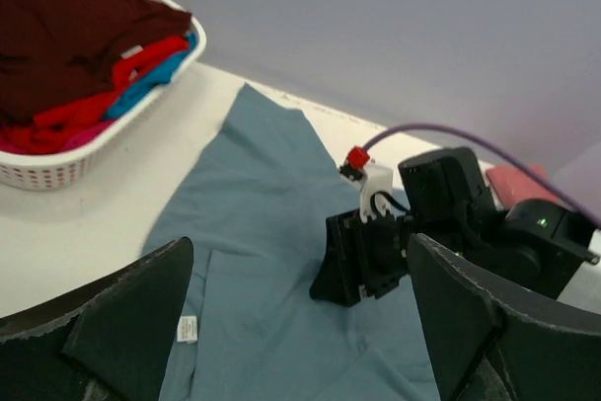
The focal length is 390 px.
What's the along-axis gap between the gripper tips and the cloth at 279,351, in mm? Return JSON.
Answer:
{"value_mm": 61}
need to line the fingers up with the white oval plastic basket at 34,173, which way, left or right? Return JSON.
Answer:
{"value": "left"}
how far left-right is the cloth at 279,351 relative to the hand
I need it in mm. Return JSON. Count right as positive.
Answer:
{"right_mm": -39}
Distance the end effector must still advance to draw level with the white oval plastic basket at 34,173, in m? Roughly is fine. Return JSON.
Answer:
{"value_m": 0.17}
